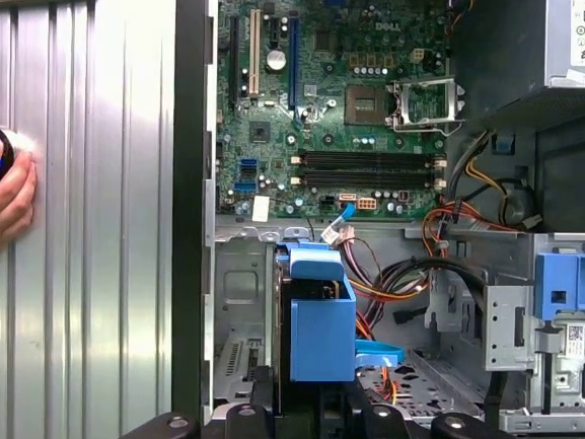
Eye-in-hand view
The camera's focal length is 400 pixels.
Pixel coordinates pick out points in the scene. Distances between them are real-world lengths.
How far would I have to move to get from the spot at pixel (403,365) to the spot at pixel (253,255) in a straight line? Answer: 19 cm
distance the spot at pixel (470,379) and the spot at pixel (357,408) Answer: 31 cm
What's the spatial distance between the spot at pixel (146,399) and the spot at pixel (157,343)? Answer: 6 cm
